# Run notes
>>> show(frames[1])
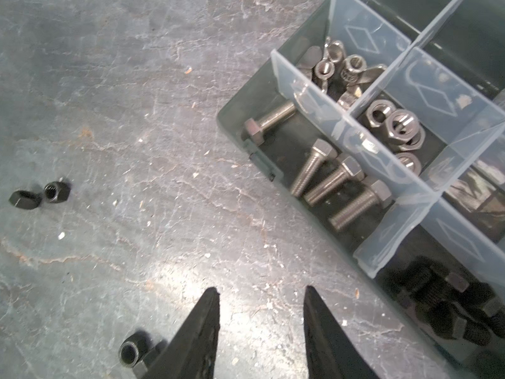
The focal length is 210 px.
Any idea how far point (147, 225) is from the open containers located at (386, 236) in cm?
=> 21.9
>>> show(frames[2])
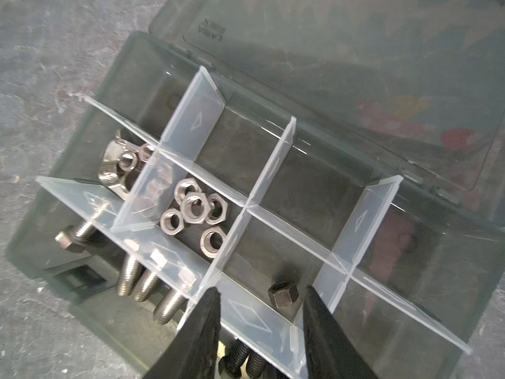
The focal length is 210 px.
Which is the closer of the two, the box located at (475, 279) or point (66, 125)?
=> box located at (475, 279)
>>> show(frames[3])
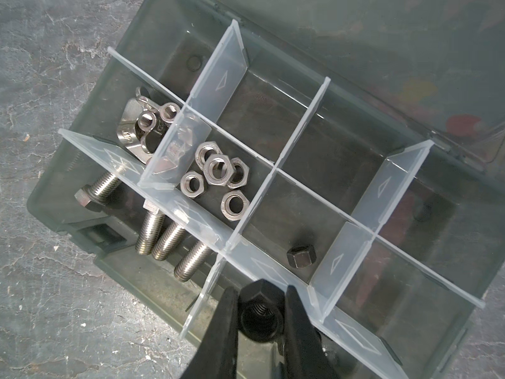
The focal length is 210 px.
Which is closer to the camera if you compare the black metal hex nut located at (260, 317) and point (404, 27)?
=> black metal hex nut located at (260, 317)
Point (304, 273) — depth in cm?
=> 18.7
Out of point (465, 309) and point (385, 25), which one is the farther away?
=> point (385, 25)
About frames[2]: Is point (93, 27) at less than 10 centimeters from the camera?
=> no
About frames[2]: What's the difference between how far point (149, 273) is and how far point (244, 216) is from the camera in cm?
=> 3.8
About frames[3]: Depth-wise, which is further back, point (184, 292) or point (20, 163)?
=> point (20, 163)
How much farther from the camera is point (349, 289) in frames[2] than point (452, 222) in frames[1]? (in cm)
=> 4.6
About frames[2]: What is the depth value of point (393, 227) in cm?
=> 17.0
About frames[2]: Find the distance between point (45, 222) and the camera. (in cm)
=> 18.5
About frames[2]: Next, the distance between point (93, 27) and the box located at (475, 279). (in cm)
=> 40.1
